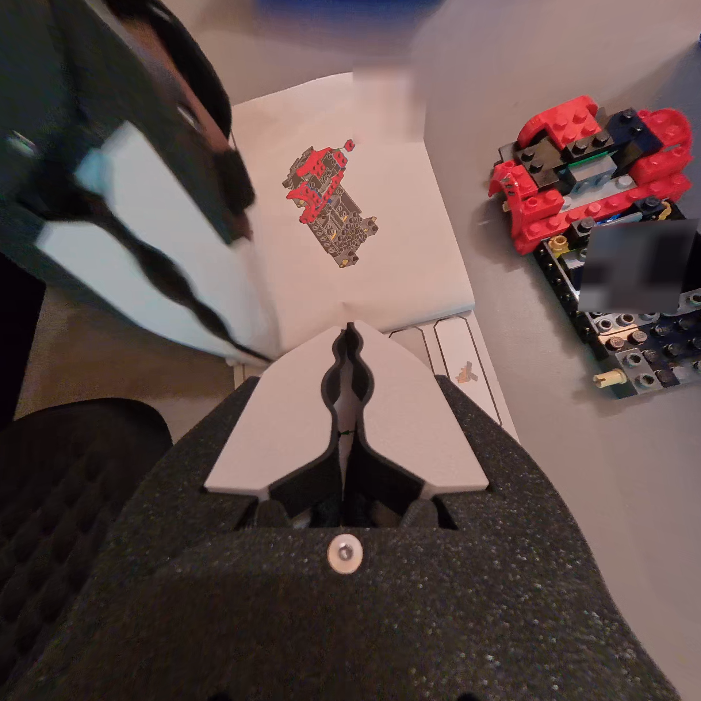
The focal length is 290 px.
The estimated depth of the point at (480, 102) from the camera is 17.4 cm.
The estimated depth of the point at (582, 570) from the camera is 5.1 cm.
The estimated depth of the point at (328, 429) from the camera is 7.7 cm.
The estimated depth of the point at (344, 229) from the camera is 16.9 cm.
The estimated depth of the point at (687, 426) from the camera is 10.9 cm.
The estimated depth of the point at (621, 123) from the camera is 12.5 cm.
